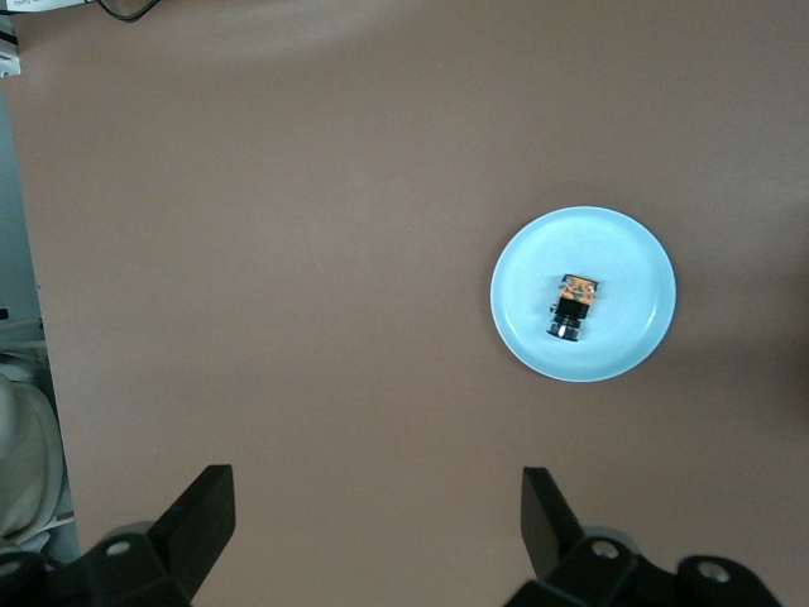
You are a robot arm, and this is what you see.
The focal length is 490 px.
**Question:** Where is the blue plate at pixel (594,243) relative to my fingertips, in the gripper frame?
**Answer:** Right: 0.206 metres; up: 0.100 metres; forward: 0.362 metres

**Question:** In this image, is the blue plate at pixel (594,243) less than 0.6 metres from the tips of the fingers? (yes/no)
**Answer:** Yes

